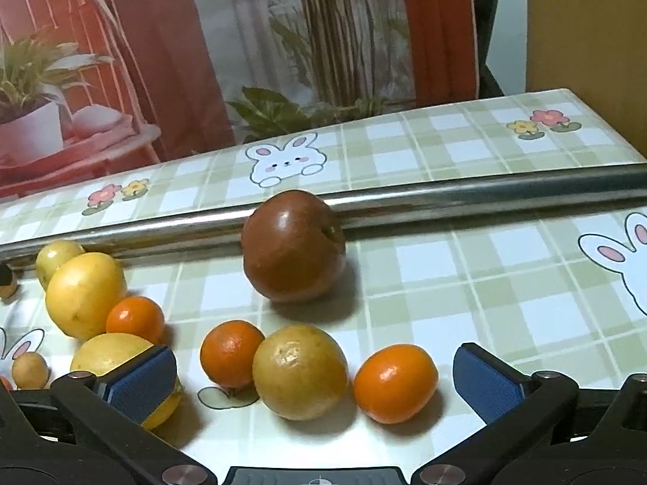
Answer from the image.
the mandarin physical width:
3.9 cm
width of the dark red-brown fruit:
6.0 cm
distance between the dull yellow citrus near column 300, row 372 and the mandarin near column 395, row 384:
4.2 cm
